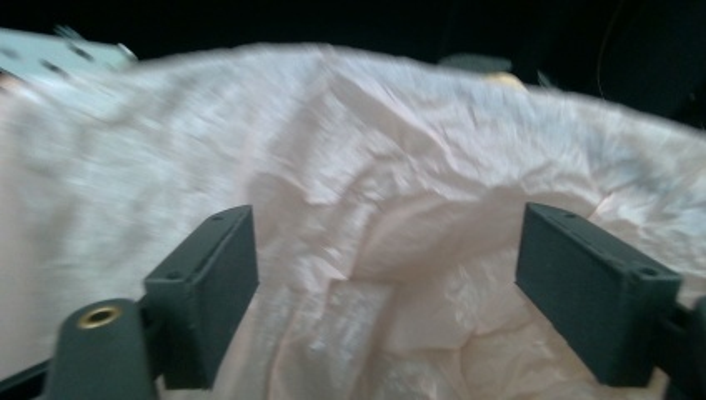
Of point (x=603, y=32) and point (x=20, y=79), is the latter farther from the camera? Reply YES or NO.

NO

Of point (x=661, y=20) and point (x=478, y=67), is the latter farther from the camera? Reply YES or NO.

YES

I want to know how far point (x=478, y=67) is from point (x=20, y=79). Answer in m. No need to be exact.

1.5 metres

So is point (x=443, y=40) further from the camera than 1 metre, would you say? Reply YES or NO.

YES

